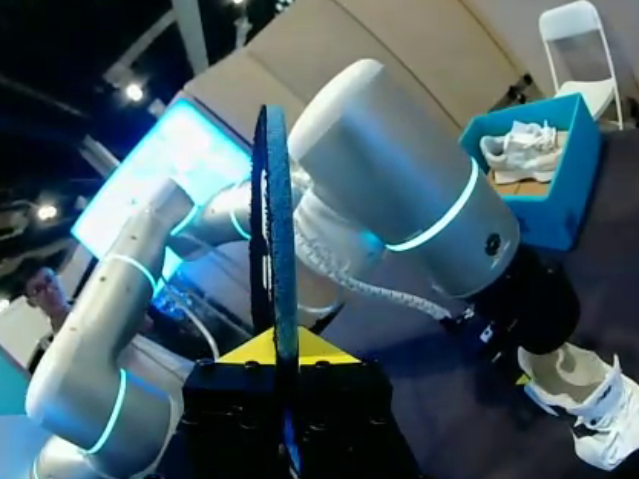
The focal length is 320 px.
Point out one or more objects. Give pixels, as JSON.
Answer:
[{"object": "insole", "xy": [275, 218]}]

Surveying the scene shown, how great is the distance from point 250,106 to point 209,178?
0.57 meters

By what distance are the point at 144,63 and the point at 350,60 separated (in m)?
3.83

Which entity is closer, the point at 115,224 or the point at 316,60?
the point at 115,224

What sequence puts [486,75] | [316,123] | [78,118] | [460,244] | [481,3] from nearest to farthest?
[316,123]
[460,244]
[481,3]
[486,75]
[78,118]

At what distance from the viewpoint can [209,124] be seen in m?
1.70

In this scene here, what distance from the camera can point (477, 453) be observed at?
37.7 centimetres

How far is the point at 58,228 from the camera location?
4.16 metres

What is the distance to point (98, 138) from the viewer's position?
13.471ft

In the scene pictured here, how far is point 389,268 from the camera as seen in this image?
95.0 centimetres

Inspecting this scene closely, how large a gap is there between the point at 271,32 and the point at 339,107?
2.40 meters

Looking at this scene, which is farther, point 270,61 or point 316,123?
point 270,61

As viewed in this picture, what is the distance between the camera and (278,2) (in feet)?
13.95

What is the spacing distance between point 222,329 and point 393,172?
83.50 inches

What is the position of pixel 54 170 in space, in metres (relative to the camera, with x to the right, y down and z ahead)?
(-4.304, -1.037, 3.870)

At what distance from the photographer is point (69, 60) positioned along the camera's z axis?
2.79m

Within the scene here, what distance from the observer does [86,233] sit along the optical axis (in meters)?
1.48

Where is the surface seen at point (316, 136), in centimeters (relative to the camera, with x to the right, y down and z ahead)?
(-0.1, -6.3, 19.3)
